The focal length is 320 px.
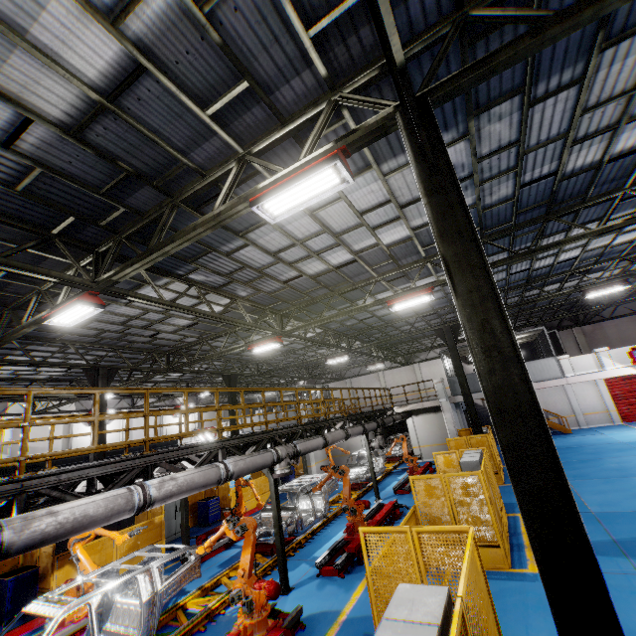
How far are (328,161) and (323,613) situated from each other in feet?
31.4

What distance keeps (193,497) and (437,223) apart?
19.3m

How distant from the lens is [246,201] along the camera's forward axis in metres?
5.46

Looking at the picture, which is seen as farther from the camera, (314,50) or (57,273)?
(57,273)

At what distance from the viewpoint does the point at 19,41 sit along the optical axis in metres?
3.79

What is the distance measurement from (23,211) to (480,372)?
8.62 meters

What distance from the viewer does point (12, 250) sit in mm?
6316

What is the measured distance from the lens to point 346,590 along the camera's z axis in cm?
820

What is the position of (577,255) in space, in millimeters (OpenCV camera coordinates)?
(11517, -2753, 14094)

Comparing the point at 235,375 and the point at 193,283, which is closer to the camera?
the point at 193,283

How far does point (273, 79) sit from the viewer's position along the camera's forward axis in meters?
4.77

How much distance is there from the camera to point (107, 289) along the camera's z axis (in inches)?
305

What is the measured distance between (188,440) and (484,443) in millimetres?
26268

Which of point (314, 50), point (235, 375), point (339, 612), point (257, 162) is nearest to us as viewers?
point (314, 50)

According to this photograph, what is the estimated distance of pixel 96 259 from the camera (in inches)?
303

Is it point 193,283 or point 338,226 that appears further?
point 193,283

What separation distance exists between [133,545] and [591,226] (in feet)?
68.9

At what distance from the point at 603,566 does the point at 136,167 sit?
13145 mm

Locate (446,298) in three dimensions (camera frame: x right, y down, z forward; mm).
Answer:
(6760, -1018, 16703)

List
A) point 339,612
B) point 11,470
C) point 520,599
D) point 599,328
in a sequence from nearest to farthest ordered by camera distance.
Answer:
point 520,599
point 339,612
point 11,470
point 599,328

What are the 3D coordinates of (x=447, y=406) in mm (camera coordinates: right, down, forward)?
(8150, 5589, 19984)

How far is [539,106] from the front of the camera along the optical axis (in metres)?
6.05

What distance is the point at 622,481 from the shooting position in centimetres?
1251
